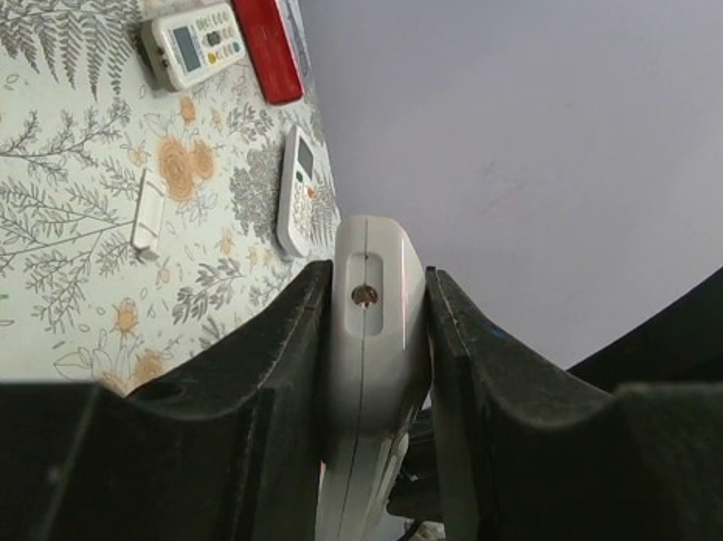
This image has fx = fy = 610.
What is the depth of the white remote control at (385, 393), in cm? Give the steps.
Actual span ~ 1.9 cm
Edge pixels: (322, 388), (424, 397)
Span in the image = sqrt((424 - 322)**2 + (397 - 388)**2) = 102 px
Depth = focal length * actual span / span in the image = 610 * 1.9 / 102 = 11.4 cm
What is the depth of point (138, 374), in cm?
34.0
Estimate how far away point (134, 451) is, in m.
0.040
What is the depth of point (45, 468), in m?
0.031
